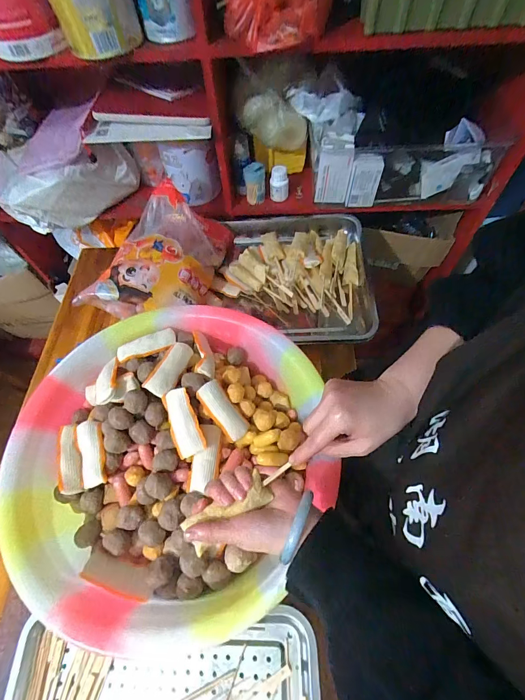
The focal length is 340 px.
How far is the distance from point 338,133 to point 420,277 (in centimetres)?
50.9

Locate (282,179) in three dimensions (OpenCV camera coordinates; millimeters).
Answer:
(43, -375, 751)

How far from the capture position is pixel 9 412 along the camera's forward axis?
1367mm

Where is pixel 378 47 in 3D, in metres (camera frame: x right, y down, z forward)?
(0.191, -0.497, 0.560)

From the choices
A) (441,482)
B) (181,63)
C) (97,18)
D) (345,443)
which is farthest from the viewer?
(181,63)

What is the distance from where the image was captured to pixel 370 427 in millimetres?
315

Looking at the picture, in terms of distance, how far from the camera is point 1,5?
19.52 inches

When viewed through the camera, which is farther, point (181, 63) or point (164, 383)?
point (181, 63)

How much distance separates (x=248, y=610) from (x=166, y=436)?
243mm

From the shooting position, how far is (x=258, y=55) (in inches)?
22.02

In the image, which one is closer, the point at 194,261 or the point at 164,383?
the point at 164,383

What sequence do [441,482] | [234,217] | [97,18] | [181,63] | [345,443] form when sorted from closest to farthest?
[441,482] → [345,443] → [97,18] → [181,63] → [234,217]

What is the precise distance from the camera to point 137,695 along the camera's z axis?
0.416m

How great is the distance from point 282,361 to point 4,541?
431mm

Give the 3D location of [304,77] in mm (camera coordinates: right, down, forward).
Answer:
(85, -546, 684)

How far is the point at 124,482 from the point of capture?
50.1 cm

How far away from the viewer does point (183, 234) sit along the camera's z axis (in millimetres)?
705

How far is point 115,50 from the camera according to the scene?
0.535 metres

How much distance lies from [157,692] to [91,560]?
17.3cm

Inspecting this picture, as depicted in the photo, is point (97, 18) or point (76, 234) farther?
point (76, 234)

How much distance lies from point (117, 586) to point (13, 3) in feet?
2.727

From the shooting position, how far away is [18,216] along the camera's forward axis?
0.786 metres

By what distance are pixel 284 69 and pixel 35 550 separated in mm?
868
